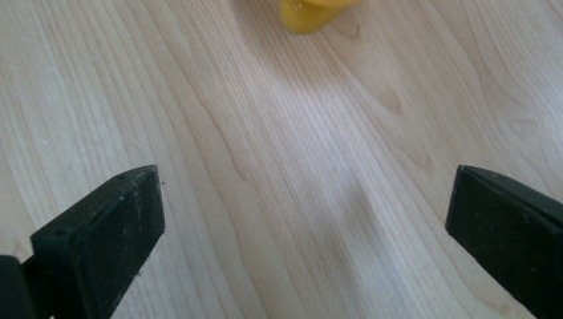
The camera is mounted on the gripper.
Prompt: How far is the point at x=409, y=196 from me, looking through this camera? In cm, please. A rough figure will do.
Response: 16 centimeters

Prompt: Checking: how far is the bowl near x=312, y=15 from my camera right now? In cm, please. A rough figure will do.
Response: 15 centimeters

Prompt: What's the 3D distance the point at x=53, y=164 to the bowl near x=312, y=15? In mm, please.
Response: 164 millimeters

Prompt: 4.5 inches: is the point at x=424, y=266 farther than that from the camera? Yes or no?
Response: yes

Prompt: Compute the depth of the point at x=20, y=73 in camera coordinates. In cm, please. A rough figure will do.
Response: 17 centimeters

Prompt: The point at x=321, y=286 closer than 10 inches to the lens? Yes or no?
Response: yes

